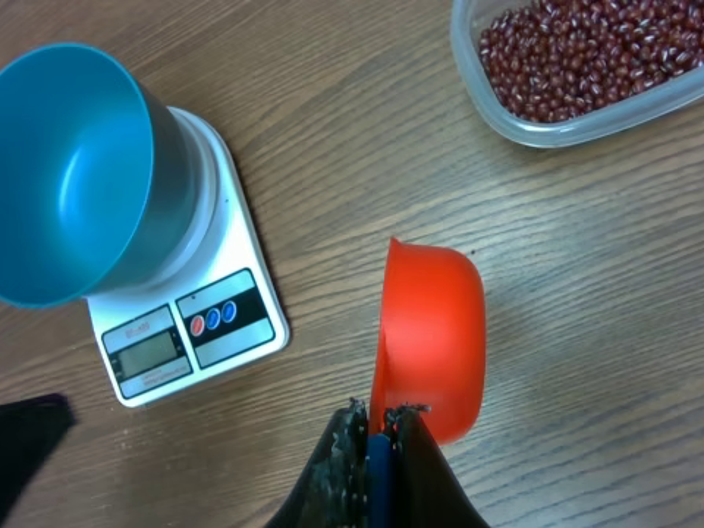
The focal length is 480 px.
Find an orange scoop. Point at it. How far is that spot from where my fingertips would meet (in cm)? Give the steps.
Where the fingertips would meet: pixel (390, 436), depth ≈ 9.5 cm
Orange scoop: pixel (430, 352), depth ≈ 12.4 cm
Forward = object depth - fingertip depth = 12.4 - 9.5 = 2.9 cm
Right of the fingertips ≈ 1.0 cm
Down from the fingertips ≈ -1.1 cm
Distance = √(forward² + right² + down²) = √(2.9² + 1.0² + (-1.1)²) = 3.3 cm
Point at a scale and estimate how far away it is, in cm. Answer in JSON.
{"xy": [192, 323], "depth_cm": 35.3}
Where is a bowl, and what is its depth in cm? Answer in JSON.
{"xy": [566, 137], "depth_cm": 24.4}
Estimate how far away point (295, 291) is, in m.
0.354
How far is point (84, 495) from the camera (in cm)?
38.8
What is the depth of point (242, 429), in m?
0.355
